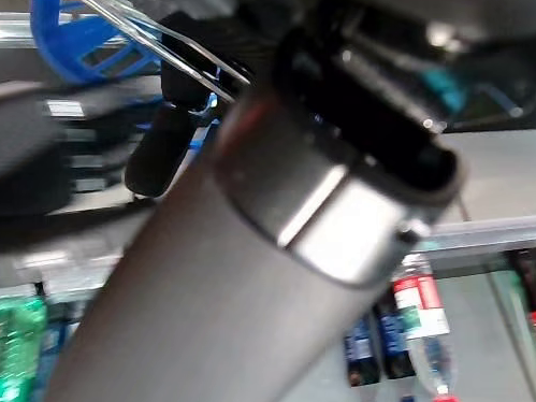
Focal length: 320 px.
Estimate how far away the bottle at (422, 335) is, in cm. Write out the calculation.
Real size ≈ 6.2 cm
Edge pixels: (406, 340), (449, 329)
Apparent size = sqrt((449 - 406)^2 + (340 - 329)^2) = 44 px
Distance = focal length * real size / apparent size = 320 * 6.2 / 44 = 45.1 cm
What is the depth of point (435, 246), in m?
0.49
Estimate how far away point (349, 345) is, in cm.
62.8
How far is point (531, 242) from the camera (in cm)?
52.9
